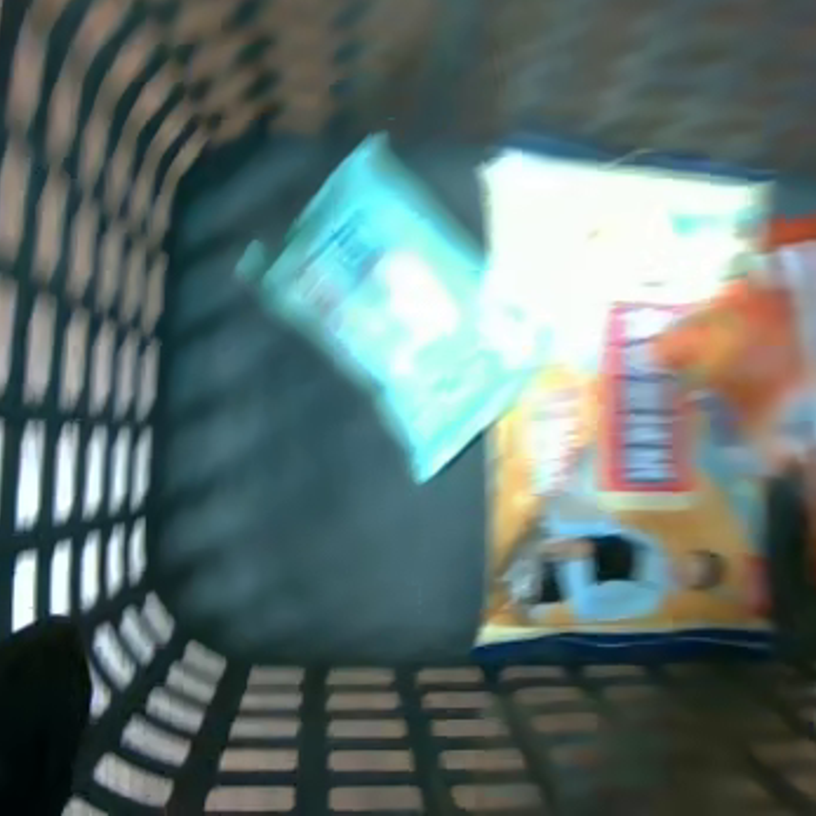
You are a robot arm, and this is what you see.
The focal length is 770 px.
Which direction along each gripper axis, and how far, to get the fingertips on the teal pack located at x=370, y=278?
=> 1.3in left, then 0.9in down, then 9.2in forward
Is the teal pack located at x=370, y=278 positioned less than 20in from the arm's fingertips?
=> yes
